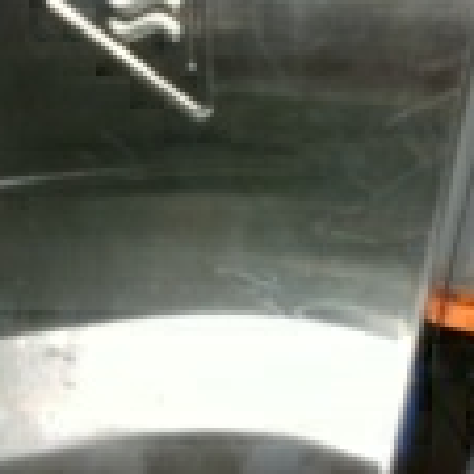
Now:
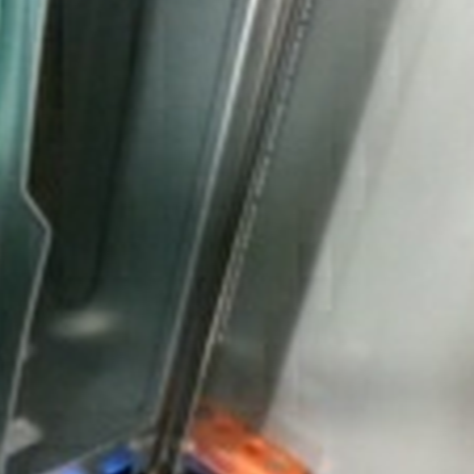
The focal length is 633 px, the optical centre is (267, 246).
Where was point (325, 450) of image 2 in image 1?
out of view
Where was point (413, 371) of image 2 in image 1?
out of view
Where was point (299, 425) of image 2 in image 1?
out of view
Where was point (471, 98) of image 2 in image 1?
out of view
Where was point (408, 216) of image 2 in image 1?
out of view
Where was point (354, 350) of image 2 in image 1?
out of view
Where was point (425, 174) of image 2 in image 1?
out of view
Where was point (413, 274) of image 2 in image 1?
out of view
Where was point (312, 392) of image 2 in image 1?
out of view
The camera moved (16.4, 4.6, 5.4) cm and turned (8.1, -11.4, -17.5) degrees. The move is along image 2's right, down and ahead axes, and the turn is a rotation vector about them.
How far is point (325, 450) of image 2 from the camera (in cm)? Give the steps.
In image 1: out of view, so can't triangulate
Estimated depth ~ 22.3 cm
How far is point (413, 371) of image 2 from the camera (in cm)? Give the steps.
In image 1: out of view, so can't triangulate
Estimated depth ~ 20.1 cm
